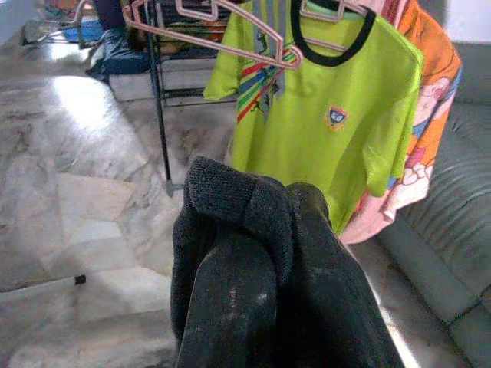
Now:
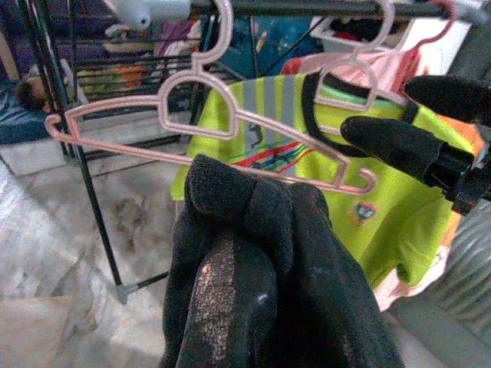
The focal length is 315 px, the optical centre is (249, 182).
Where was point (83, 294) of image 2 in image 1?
[144, 184]
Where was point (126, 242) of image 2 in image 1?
[183, 158]
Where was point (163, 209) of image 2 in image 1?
[218, 142]
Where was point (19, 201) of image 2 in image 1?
[116, 118]
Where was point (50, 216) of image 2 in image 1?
[134, 131]
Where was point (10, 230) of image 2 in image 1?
[106, 135]
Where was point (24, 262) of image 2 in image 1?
[111, 157]
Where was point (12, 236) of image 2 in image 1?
[107, 139]
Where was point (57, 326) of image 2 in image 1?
[124, 199]
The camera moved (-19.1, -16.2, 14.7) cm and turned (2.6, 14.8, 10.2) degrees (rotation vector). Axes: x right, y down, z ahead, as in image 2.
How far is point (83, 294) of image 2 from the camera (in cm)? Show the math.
Same point in image 1: (144, 184)
Lens distortion: small
Without the rotation = (144, 184) rotated by (-2.6, -14.8, -10.2) degrees = (46, 229)
Shift in y = 229 - 294 = -65 px
Pixels from centre = 229 - 182 = 47 px
Depth = (focal length * move down - pixels from centre * move ahead) / shift = (315 * (-16.2) - 47 * 14.7) / (-65) = (-5103 - 690.9) / (-65) = -5793.9 / (-65) = 89.1 cm
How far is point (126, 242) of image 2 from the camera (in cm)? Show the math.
Same point in image 1: (183, 158)
Lens distortion: small
Without the rotation = (183, 158) rotated by (-2.6, -14.8, -10.2) degrees = (89, 192)
Shift in y = 192 - 242 = -50 px
Pixels from centre = 192 - 182 = 10 px
Depth = (focal length * move down - pixels from centre * move ahead) / shift = (315 * (-16.2) - 10 * 14.7) / (-50) = (-5103 - 147) / (-50) = -5250 / (-50) = 105.0 cm
